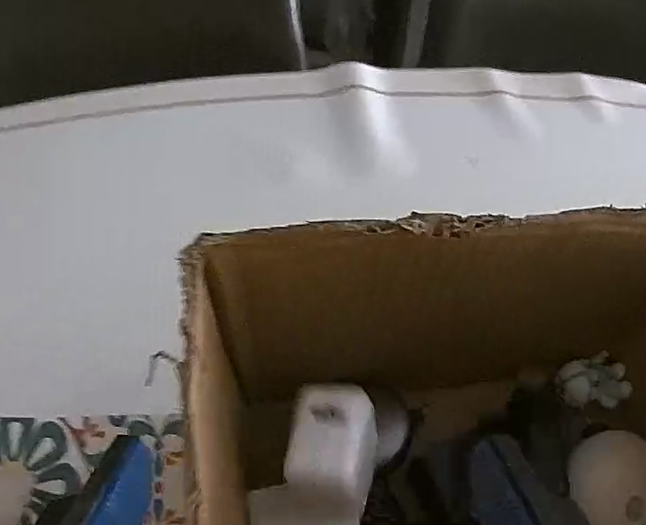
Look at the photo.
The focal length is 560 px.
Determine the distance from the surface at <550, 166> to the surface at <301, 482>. Roughly 321 mm in a straight line.
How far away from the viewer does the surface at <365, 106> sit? The surface at <365, 106> sits about 437 mm away.
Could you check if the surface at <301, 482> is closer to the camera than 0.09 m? No.
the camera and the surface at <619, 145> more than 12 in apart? Yes.
